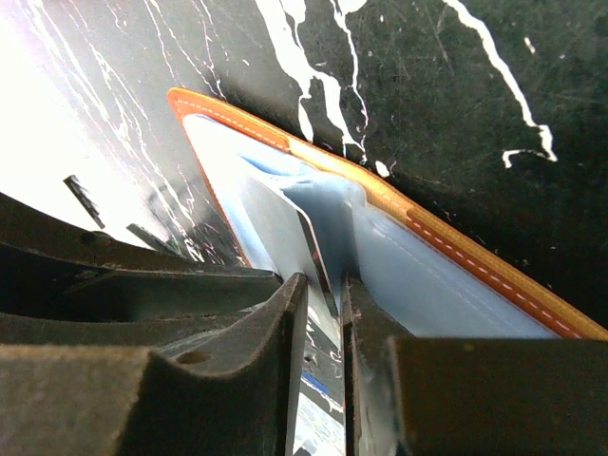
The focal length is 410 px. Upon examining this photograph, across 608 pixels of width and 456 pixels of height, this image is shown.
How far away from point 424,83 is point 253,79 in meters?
0.060

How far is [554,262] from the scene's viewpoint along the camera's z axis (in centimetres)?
8.0

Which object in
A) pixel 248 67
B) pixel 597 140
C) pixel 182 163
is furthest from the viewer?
pixel 182 163

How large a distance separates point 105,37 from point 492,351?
207 millimetres

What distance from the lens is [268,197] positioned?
13.8cm

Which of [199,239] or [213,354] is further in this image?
[199,239]

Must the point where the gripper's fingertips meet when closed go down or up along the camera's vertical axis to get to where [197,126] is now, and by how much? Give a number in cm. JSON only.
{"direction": "up", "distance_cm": 5.5}

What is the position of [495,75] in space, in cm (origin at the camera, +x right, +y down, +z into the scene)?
(3.3, -2.6, 6.7)

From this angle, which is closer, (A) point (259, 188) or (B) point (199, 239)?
(A) point (259, 188)

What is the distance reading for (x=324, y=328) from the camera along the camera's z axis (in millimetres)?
185

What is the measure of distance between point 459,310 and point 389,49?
0.063 meters

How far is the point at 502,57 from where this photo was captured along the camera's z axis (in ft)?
0.212

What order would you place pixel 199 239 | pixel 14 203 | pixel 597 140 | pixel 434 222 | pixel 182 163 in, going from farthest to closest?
pixel 199 239, pixel 182 163, pixel 14 203, pixel 434 222, pixel 597 140

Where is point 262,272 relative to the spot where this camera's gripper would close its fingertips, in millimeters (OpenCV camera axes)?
(-25, 1, 42)

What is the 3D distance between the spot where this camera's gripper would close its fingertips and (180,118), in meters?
0.094

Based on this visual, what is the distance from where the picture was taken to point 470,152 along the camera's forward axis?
8.0cm

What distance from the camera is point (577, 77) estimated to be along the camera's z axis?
0.189 ft

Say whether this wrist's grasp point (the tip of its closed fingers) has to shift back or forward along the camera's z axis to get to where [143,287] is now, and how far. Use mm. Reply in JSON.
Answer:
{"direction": "forward", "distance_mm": 22}

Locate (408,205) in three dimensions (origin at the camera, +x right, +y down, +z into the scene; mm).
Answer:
(25, -5, 98)

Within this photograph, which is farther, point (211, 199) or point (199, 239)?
point (199, 239)

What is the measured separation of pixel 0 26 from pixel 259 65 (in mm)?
317

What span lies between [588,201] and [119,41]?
7.22 inches

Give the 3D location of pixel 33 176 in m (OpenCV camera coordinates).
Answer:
(-0.378, -0.073, 0.614)

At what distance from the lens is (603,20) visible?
0.168 feet

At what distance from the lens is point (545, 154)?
68 mm

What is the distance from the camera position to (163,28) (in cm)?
14.3

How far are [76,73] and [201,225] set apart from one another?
0.115 metres
